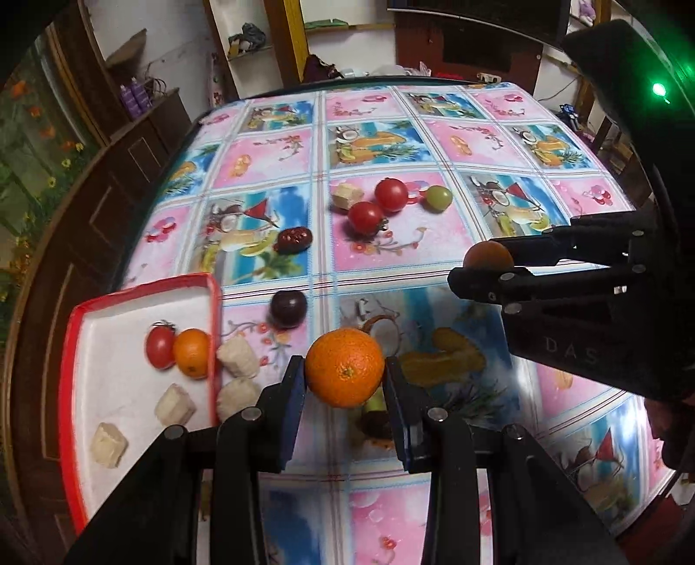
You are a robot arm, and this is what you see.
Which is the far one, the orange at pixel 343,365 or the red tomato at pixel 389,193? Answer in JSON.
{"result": "red tomato"}
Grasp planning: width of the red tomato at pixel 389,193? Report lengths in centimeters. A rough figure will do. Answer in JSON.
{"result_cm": 3}
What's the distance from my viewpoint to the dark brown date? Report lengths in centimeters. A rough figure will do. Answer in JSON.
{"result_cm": 21}
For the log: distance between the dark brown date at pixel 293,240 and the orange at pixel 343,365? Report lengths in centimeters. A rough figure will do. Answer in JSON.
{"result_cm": 14}
